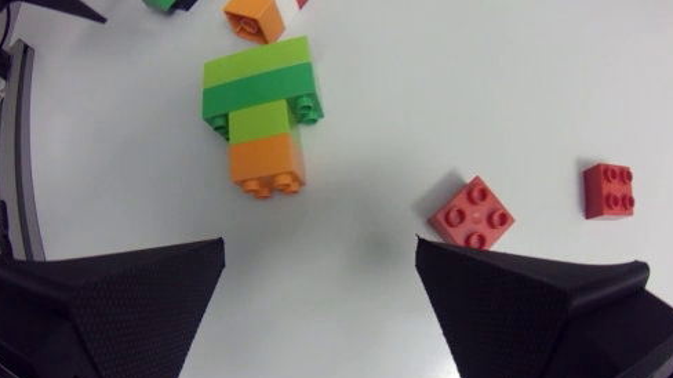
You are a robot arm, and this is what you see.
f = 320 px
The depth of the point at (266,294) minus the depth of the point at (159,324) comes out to 10 centimetres.
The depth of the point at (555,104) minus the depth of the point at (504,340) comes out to 11 centimetres.
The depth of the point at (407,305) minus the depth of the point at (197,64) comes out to -5 centimetres.
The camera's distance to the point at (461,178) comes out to 16 centimetres.
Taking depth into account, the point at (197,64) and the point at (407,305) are 21 centimetres apart.
